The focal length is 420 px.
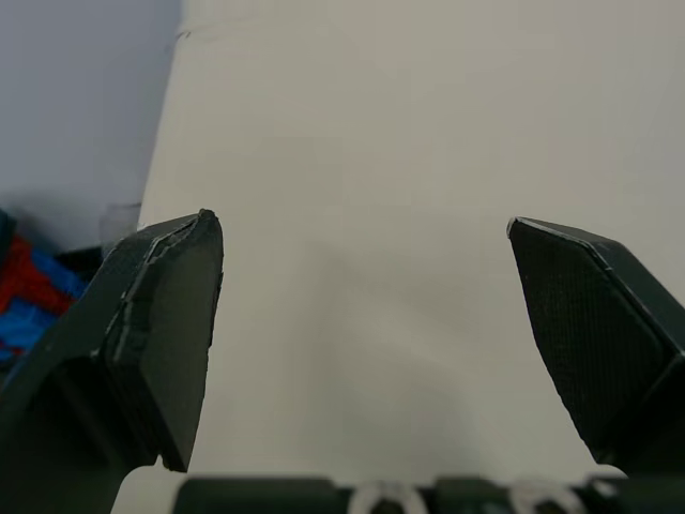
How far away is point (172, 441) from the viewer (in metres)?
0.064

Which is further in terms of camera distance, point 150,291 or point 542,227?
point 542,227

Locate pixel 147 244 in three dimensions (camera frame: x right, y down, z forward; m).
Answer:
(-0.033, -0.002, 0.070)

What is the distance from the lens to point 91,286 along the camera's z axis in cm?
6.2

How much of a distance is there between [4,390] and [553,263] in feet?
0.289

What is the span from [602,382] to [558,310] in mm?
16

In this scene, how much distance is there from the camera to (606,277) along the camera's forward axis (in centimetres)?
6.5

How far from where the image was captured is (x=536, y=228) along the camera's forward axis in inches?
3.43

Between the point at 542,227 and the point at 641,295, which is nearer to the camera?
the point at 641,295

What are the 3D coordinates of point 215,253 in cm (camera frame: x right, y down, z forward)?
(-2.7, -0.1, 9.0)

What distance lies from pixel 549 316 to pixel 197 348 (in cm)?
6.7

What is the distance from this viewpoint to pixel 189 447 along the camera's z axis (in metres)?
0.070

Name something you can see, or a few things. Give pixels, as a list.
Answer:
- bench [363, 129]

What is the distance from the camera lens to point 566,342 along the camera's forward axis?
7.6 cm

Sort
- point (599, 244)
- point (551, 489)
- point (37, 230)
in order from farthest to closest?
point (37, 230), point (599, 244), point (551, 489)

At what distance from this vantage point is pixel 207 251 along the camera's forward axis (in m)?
0.083

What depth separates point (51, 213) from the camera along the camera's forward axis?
2.696 feet

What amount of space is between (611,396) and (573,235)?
29 millimetres
